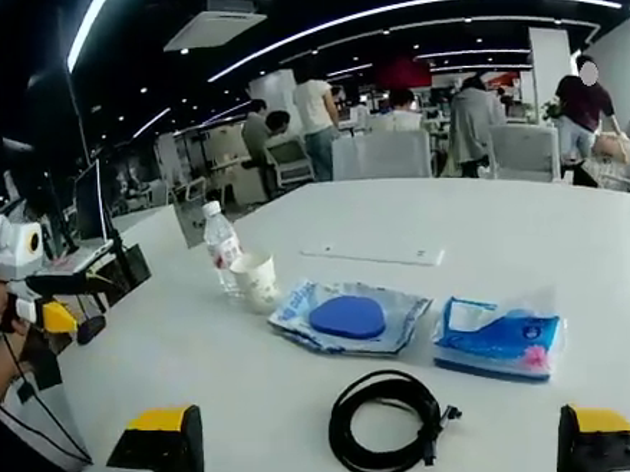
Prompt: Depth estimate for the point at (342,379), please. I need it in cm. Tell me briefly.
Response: The point at (342,379) is at a depth of 32.1 cm.

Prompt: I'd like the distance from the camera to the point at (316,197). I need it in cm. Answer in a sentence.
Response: In camera coordinates, the point at (316,197) has a depth of 112.2 cm.

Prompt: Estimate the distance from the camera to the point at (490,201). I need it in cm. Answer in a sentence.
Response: Looking through the camera, the point at (490,201) is about 73.0 cm away.

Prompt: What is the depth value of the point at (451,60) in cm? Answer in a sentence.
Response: The distance between the lens and the point at (451,60) is 472.7 cm.

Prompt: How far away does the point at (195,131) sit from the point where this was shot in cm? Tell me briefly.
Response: The point at (195,131) sits 568.0 cm from the camera.

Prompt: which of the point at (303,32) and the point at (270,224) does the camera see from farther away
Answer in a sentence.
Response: Measured from the camera, the farther of the point at (303,32) and the point at (270,224) is the point at (303,32).

